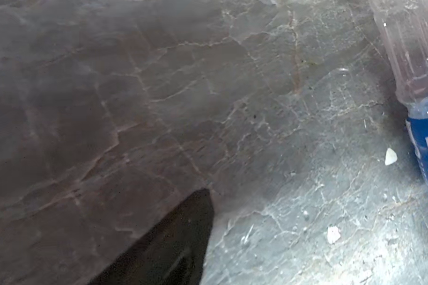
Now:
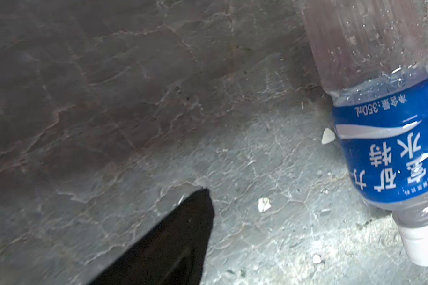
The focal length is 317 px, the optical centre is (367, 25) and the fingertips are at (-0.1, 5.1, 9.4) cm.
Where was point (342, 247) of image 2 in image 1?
[411, 279]
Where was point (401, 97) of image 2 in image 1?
out of view
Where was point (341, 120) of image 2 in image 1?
out of view
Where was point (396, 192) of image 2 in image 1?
out of view
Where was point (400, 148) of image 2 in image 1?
out of view
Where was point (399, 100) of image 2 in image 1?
out of view
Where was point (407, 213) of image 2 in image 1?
out of view
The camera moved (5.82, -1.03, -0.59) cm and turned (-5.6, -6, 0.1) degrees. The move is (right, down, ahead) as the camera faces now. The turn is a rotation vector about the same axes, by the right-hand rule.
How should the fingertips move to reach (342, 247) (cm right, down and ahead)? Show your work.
In image 1: (411, 279)
Lens distortion: small
Without the rotation = (411, 279) rotated by (5.6, 6, -0.1) degrees = (442, 236)
Disparity in x = 442 − 342 = 100 px
Pixels from centre = 442 − 367 = 75 px
Depth = (focal length × move right − pixels from centre × move ahead) ÷ disparity = (317 × 5.82 − 75 × (-0.59)) ÷ 100 = (1844.94 − (-44.25)) ÷ 100 = 1889.19 ÷ 100 = 18.9 cm
Right of the camera ≈ -1.5 cm
Down from the camera ≈ 12.4 cm
Offset = (right, down, depth) − fingertips = (-1.5, 12.4, 18.9) − (-0.1, 5.1, 9.4) = (-1.4, 7.3, 9.5) cm
If I closed now, would that point be between the fingertips? no
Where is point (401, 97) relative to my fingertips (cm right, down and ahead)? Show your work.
In image 1: out of view, so can't triangulate
Estimated depth ≈ 15.1 cm
Right of the camera ≈ 1.6 cm
Down from the camera ≈ 3.2 cm
Offset = (right, down, depth) − fingertips = (1.6, 3.2, 15.1) − (-0.1, 5.1, 9.4) = (1.7, -1.9, 5.7) cm
If I closed now, would that point be between the fingertips? no
